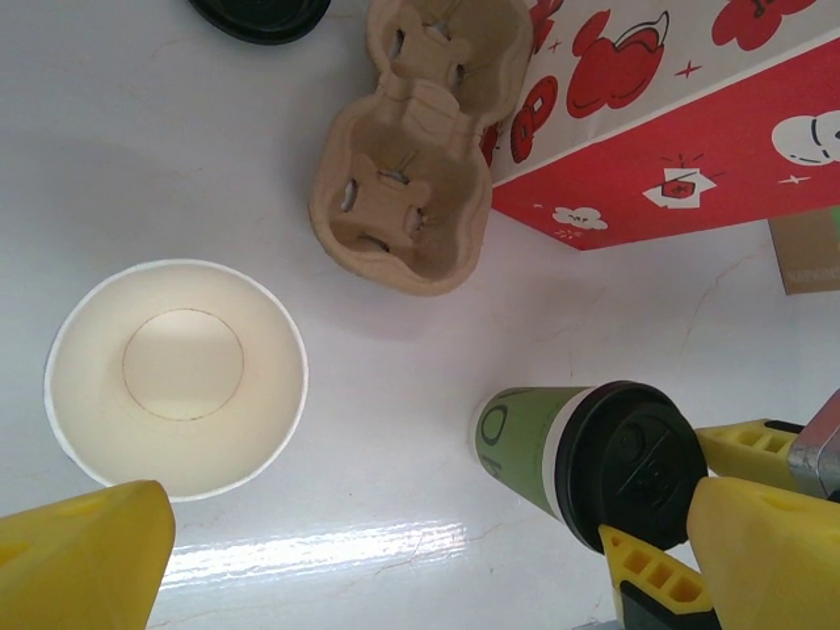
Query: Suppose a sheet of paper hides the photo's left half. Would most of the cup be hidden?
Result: no
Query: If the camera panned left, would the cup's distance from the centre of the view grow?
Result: yes
